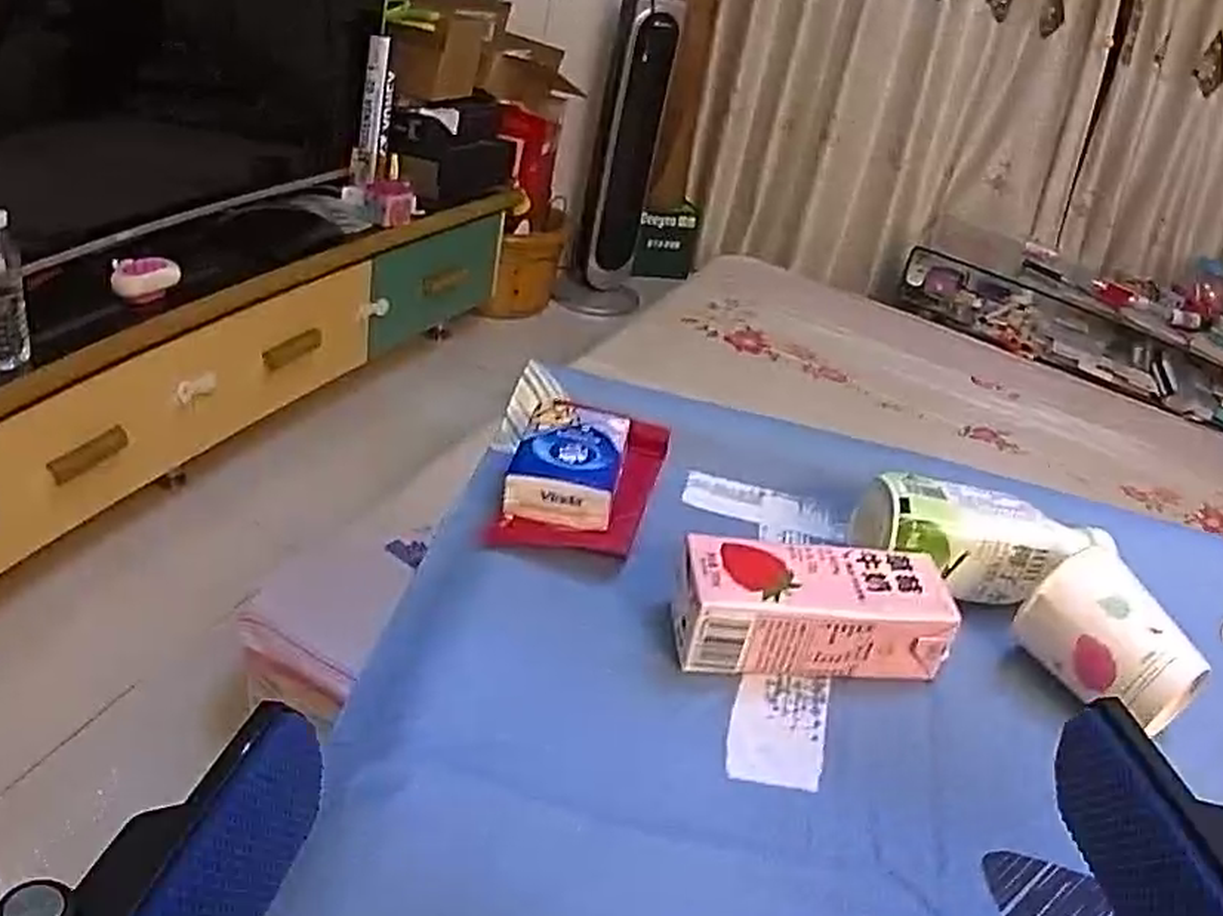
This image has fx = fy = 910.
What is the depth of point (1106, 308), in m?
2.50
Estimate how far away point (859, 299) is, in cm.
270.0
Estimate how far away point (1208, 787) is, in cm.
37.4
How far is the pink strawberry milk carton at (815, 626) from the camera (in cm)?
41.3
